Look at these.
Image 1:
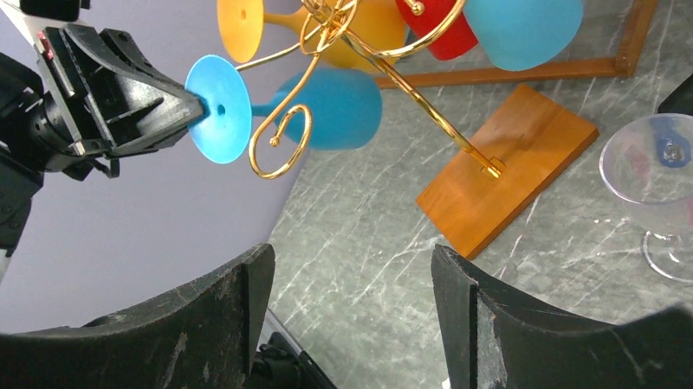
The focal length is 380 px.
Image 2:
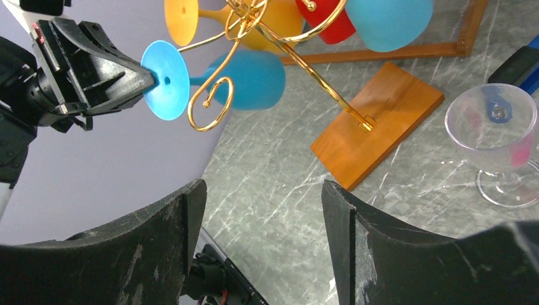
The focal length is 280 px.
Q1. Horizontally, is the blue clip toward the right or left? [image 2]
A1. Right.

